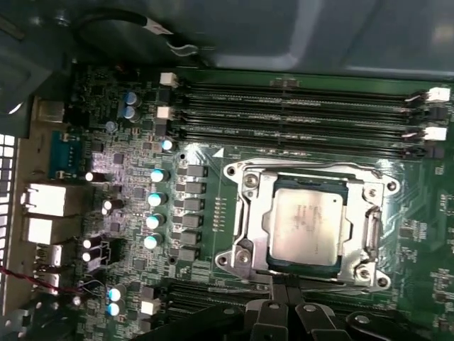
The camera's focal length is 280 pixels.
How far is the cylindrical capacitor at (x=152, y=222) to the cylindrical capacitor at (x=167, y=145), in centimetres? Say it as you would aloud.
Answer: five centimetres
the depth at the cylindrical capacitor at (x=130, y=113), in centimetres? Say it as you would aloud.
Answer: eighteen centimetres
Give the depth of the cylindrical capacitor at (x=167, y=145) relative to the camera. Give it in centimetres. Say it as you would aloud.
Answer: seventeen centimetres
